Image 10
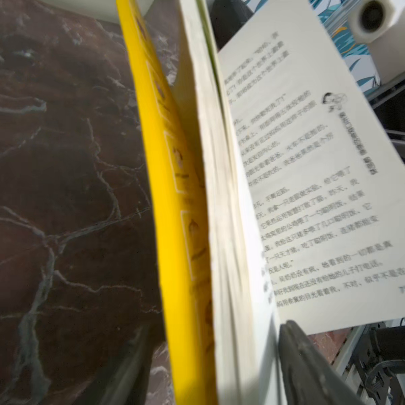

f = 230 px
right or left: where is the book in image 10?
right

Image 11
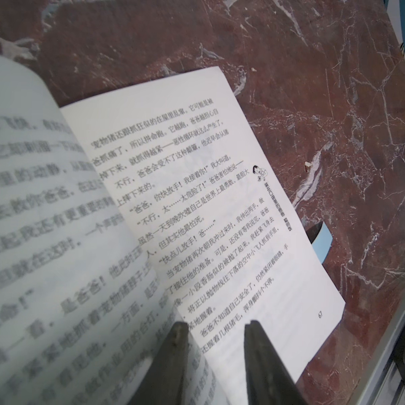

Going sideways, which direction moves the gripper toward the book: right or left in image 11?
left

